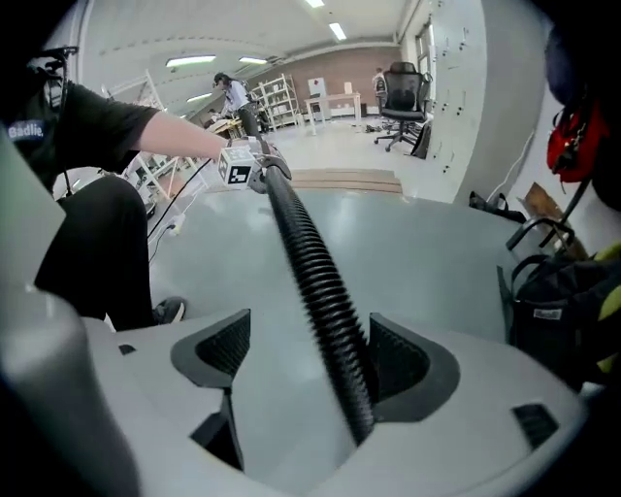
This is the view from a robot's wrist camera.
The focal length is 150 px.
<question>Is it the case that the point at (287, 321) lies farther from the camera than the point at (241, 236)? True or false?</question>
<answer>False.</answer>
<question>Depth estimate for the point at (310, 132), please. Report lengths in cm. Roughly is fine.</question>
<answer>~315 centimeters.</answer>
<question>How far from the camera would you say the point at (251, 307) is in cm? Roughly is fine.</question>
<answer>~38 centimeters.</answer>
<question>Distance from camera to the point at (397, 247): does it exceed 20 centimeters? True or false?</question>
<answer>True.</answer>
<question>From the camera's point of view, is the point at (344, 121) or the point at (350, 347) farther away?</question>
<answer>The point at (344, 121).</answer>
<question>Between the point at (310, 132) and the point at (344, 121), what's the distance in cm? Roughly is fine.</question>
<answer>~130 centimeters.</answer>
